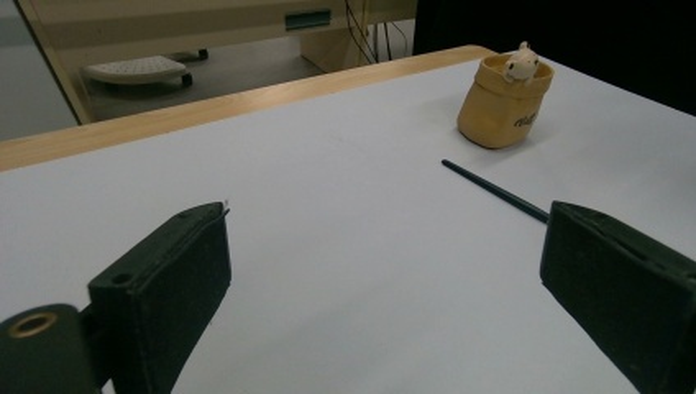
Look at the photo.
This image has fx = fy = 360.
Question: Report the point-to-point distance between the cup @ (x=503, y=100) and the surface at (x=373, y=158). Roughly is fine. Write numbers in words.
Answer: Fourteen centimetres.

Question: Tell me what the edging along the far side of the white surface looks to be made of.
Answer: Light wood

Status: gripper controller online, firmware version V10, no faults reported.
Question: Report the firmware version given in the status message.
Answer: The firmware version is V10.

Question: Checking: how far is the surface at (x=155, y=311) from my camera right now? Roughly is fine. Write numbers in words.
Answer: Six centimetres.

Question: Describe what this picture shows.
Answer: A robot gripper's two dark jaws are open above a white tabletop holding a thin dark stick and a small tan pot-like container with a little animal figure peeking out.

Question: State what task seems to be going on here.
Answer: Possibly picking up the stick

